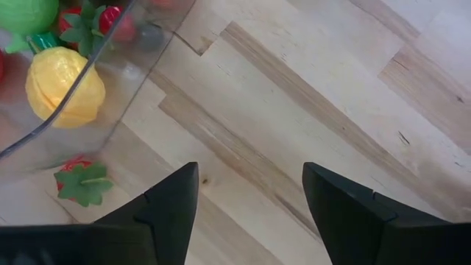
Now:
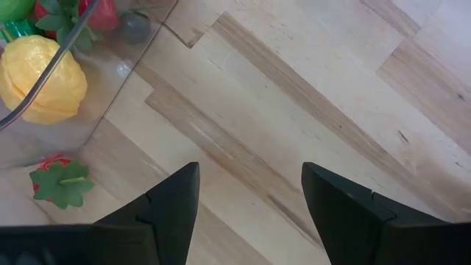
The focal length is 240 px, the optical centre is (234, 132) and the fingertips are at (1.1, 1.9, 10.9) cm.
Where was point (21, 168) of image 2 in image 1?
[46, 170]
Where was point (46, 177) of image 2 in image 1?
[69, 177]
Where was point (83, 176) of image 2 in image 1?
[103, 177]
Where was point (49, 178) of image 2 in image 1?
[72, 179]
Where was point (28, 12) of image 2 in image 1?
[51, 25]
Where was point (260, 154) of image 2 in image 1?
[266, 154]
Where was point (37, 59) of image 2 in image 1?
[63, 69]
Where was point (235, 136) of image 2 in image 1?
[242, 138]
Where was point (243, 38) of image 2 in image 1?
[250, 46]
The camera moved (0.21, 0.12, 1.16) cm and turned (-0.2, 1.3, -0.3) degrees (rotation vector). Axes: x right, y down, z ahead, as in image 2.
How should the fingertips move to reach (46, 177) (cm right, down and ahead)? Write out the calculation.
In image 1: (69, 177)
Lens distortion: small
Corrected for the turn = (69, 177) rotated by (0.2, -1.3, 0.3) degrees = (61, 176)
Disparity in x = 61 - 46 = 15 px
Pixels from centre = 61 - 234 = -173 px
Depth = (focal length * move right - pixels from centre * move ahead) / disparity = (240 * 0.21 - (-173) * 1.16) / 15 = (50.4 - (-200.68)) / 15 = 251.08 / 15 = 16.7 cm
Right of the camera ~ -13.3 cm
Down from the camera ~ 3.1 cm
Offset = (right, down, depth) - fingertips = (-13.3, 3.1, 16.7) - (1.1, 1.9, 10.9) = (-14.4, 1.2, 5.8) cm
Would the fingertips close on that exact spot? no
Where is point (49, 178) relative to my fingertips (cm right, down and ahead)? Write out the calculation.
In image 1: (72, 179)
Lens distortion: small
Corrected for the turn = (72, 179) rotated by (0.2, -1.3, 0.3) degrees = (64, 178)
Disparity in x = 64 - 49 = 15 px
Pixels from centre = 64 - 234 = -170 px
Depth = (focal length * move right - pixels from centre * move ahead) / disparity = (240 * 0.21 - (-170) * 1.16) / 15 = (50.4 - (-197.2)) / 15 = 247.6 / 15 = 16.5 cm
Right of the camera ~ -12.9 cm
Down from the camera ~ 3.2 cm
Offset = (right, down, depth) - fingertips = (-12.9, 3.2, 16.5) - (1.1, 1.9, 10.9) = (-14.0, 1.3, 5.6) cm
Would the fingertips close on that exact spot? no
